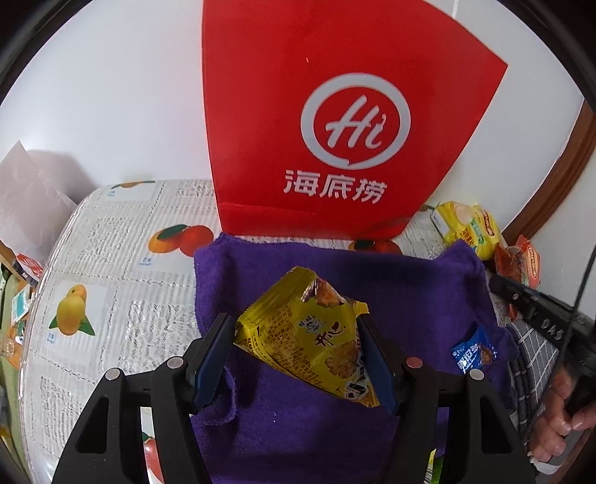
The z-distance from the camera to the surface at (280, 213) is 23.1 centimetres.
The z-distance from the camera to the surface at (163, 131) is 24.0 centimetres.
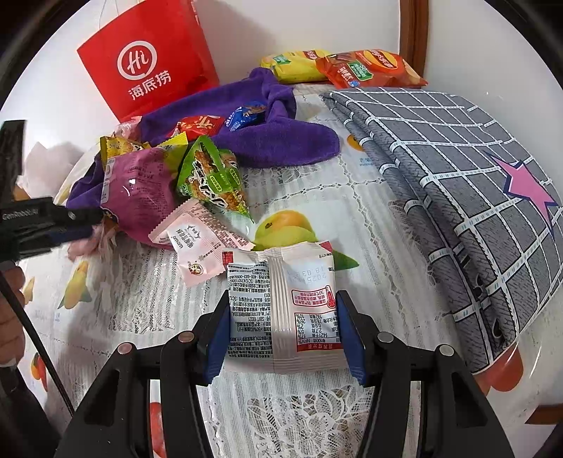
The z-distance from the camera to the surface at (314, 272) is 11.8 centimetres.
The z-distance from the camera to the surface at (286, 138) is 17.7 centimetres.
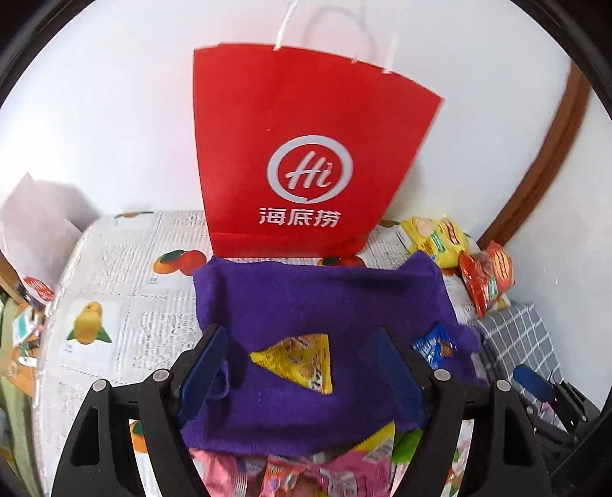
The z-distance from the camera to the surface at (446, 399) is 5.7 centimetres.
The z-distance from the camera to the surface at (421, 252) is 34.3 centimetres.
